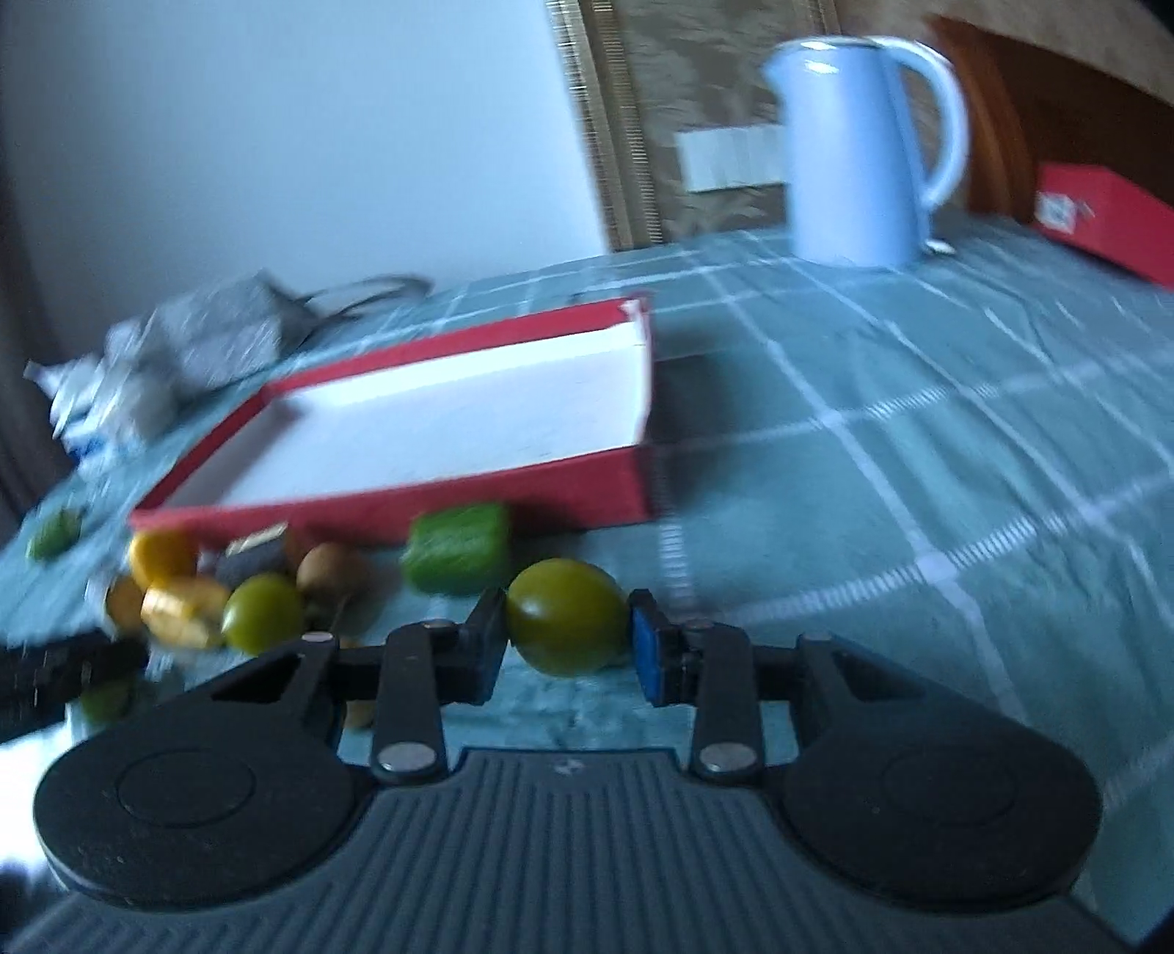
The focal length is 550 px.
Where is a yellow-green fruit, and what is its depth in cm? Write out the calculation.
Pixel: (564, 607)
Endpoints: (567, 559), (567, 676)
Span in pixels = 676 − 559 = 117 px
True span ≈ 2.9 cm
Distance from the camera = focal length × true span / span in pixels = 550 × 2.9 / 117 = 13.6 cm
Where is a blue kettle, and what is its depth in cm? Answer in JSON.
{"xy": [862, 197], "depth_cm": 41.1}
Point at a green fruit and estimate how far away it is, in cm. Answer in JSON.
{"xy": [263, 614], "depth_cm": 17.5}
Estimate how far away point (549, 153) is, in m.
0.700
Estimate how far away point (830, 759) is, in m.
0.053
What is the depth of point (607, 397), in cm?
30.7
